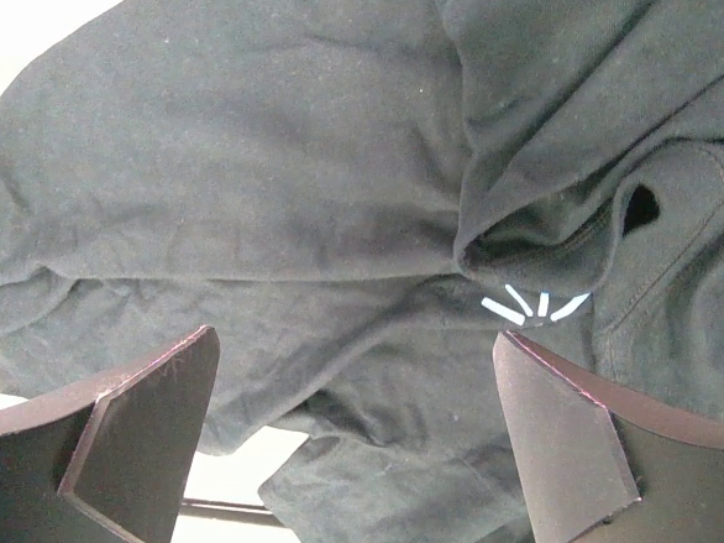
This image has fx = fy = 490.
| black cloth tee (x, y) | (x=272, y=167) |
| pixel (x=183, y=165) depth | 28.8 centimeters |
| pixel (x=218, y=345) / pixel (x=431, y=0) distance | 16.6 centimeters |
